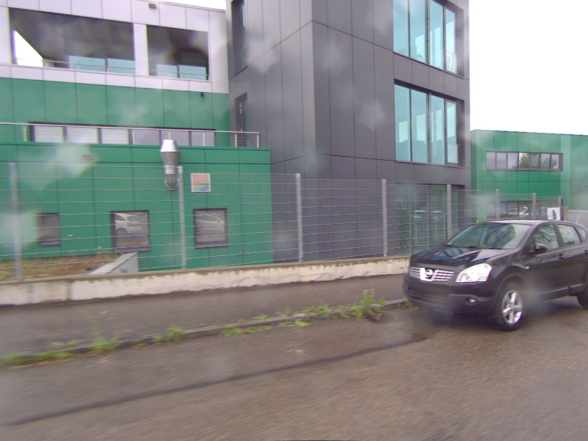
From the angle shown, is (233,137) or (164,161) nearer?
(164,161)

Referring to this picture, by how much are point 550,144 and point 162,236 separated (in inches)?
1305

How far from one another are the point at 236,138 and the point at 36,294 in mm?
9717

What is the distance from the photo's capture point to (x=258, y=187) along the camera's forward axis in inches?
567

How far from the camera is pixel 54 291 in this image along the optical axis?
6.31m

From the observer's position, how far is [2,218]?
40.4 feet

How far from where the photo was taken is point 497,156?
32806 millimetres

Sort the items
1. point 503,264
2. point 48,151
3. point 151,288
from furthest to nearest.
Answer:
point 48,151 > point 151,288 > point 503,264

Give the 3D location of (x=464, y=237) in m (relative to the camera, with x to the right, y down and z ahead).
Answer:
(2.51, 0.23, 5.15)

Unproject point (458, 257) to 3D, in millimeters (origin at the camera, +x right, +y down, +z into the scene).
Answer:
(2422, 519, 5154)

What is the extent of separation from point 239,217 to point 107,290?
310 inches

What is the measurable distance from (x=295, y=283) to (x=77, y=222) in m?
8.90

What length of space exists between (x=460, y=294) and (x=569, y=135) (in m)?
35.4

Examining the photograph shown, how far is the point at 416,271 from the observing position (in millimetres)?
5459

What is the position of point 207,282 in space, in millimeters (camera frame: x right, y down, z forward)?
(-1679, 1169, 7244)

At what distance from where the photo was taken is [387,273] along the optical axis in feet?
30.2

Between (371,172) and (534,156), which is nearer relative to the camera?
(371,172)

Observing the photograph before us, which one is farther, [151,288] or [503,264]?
[151,288]

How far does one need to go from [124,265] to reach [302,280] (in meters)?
6.00

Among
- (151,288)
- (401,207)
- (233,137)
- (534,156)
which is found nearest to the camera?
(151,288)

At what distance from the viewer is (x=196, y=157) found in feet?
45.1

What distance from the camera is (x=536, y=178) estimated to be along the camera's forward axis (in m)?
30.4

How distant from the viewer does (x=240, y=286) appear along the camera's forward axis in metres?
7.60
